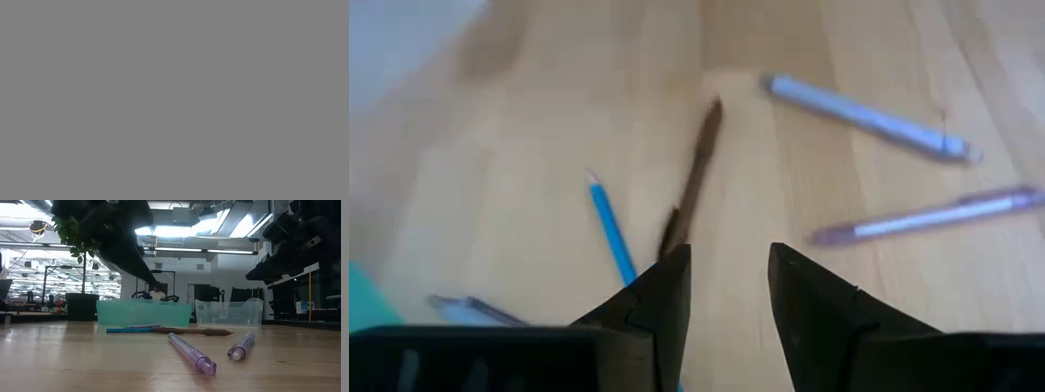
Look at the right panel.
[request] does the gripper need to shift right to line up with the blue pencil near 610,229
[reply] No
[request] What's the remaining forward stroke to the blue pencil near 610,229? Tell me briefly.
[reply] That'd be 3.5 inches.
